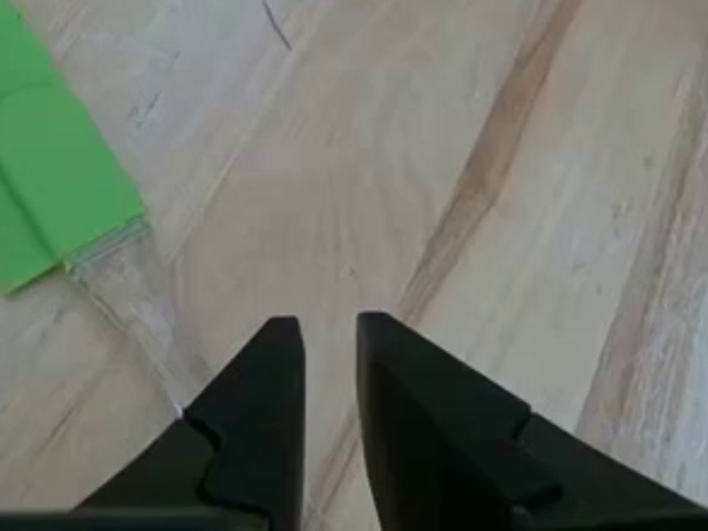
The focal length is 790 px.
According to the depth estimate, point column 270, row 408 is 0.077 meters from the camera.
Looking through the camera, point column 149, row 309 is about 0.149 meters away.
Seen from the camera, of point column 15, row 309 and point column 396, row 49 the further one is point column 396, row 49.
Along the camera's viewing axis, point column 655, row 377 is 0.188 meters out.
